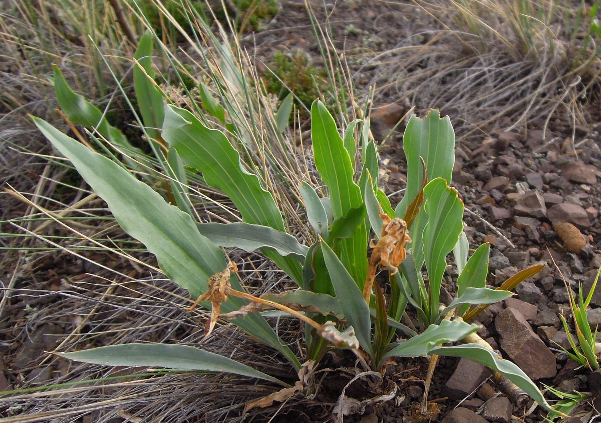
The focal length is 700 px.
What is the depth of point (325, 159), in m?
0.398
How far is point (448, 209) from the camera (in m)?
0.394
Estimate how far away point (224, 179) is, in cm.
40.7
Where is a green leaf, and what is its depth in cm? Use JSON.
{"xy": [158, 229], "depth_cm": 37.2}
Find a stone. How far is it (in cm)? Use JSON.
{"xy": [525, 345], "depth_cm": 43.7}
